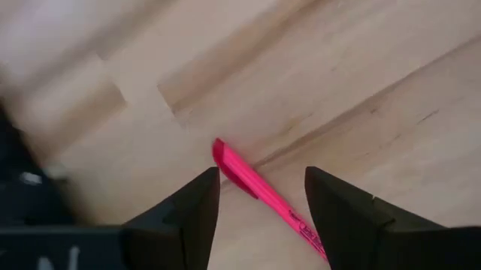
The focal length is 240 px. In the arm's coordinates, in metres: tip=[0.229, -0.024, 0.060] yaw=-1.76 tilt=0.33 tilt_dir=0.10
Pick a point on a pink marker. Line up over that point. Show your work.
Pink marker: pixel (239, 172)
Spot straight below the gripper: (266, 159)
Error right in the image ≈ -0.019 m
Error up in the image ≈ -0.010 m
Image right, in the arm's axes = (cos(yaw), sin(yaw)) = (cos(-1.76), sin(-1.76)) = (-0.188, -0.982)
Image up, in the arm's axes = (-sin(yaw), cos(yaw)) = (0.982, -0.188)
Move = error right × image right + error up × image up = -0.019 × (-0.188, -0.982) + (-0.010) × (0.982, -0.188) = (-0.006, 0.021) m
Goal = tip + move = (0.229, -0.024) + (-0.006, 0.021) = (0.223, -0.003) m
Length of the move = √((-0.006)² + 0.021²) = 0.022 m
Already lined up (within 0.02 m)? 0.022 ≥ 0.02, so no
